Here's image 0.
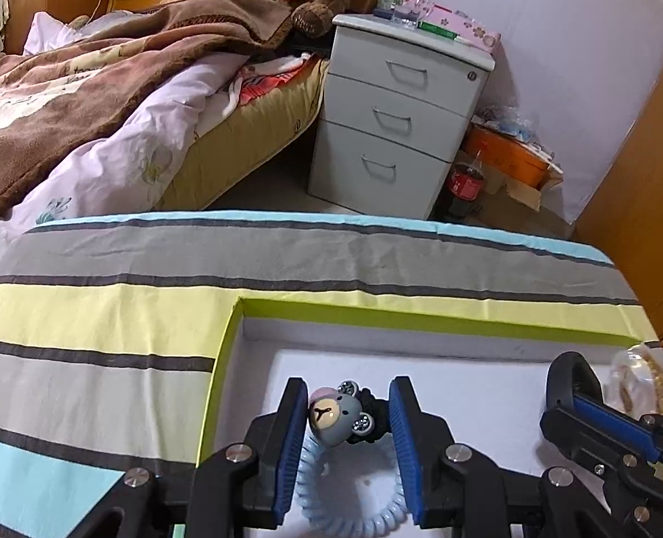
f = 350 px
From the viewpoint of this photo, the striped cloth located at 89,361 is 14.2 centimeters away.
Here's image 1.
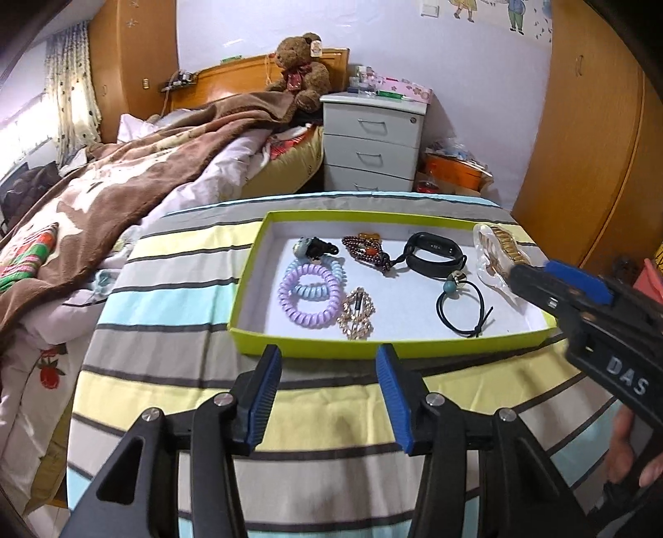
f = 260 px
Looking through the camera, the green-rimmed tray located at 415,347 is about 16.3 centimeters away.
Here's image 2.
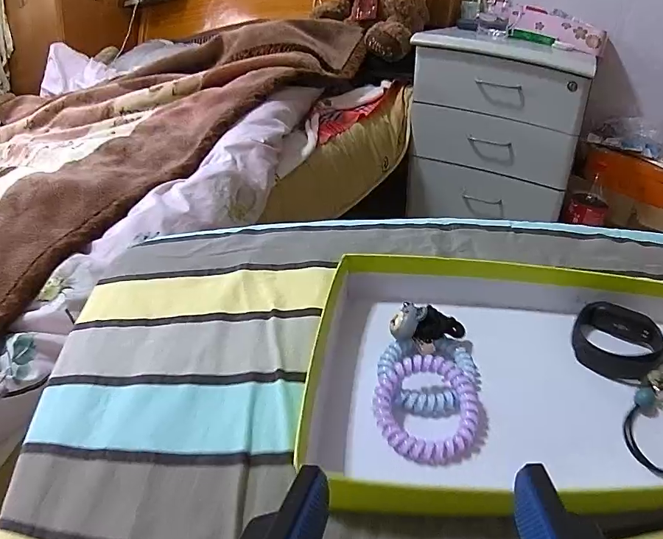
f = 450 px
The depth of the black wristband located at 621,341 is 24.9 centimeters.
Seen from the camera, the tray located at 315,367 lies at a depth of 21.5 centimeters.
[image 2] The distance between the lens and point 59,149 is 85.4 centimeters.
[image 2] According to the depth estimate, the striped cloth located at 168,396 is 24.1 centimeters from the camera.
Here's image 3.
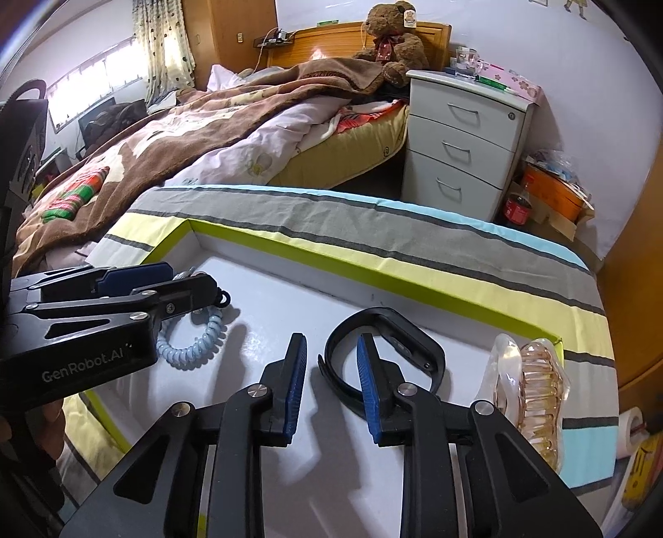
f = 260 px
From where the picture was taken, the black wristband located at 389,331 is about 13.5 centimeters away.
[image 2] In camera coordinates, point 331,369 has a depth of 23.7 centimeters.
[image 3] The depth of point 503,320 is 11.4 centimeters.
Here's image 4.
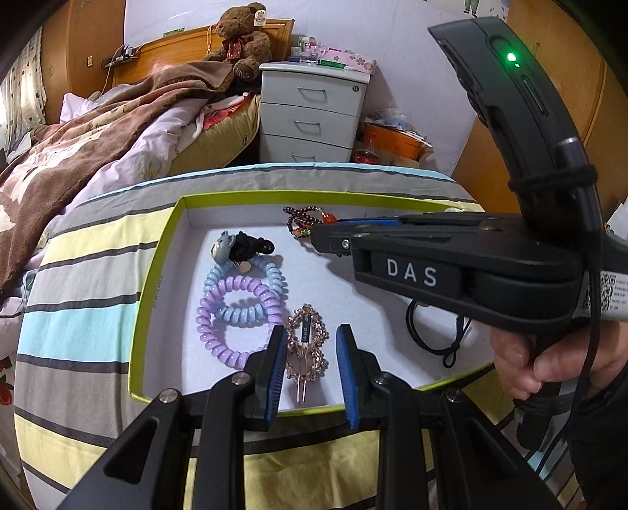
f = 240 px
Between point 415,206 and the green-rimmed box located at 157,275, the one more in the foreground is the green-rimmed box located at 157,275.
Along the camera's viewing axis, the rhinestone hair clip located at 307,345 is 13.7 centimeters out.
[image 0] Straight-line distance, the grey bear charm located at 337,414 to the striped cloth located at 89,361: 13.4 centimeters.
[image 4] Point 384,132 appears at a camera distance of 95.8 centimeters.
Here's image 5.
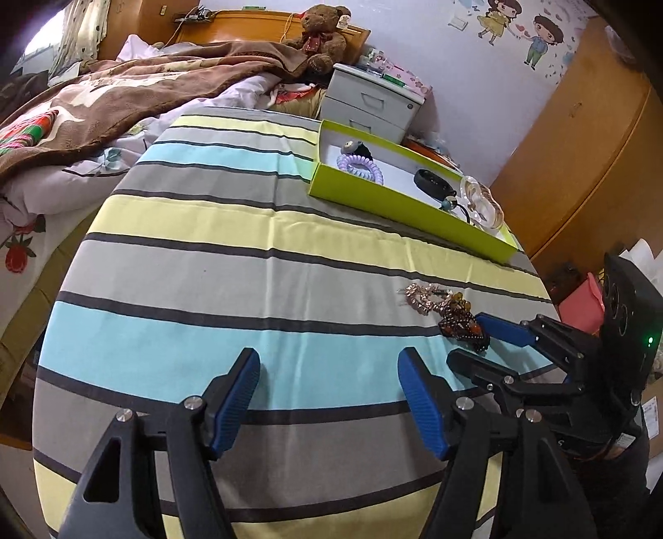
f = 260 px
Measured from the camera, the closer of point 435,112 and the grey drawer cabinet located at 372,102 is the grey drawer cabinet located at 372,102.
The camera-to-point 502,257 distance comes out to 28.2 centimeters.
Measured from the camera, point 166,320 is 12.0 centimeters away.
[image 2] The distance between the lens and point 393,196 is 121.3 centimeters.
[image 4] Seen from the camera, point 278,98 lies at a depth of 73.9 centimeters.
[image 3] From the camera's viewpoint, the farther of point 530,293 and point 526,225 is point 526,225.
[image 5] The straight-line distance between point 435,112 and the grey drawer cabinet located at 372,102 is 55.2 centimeters.
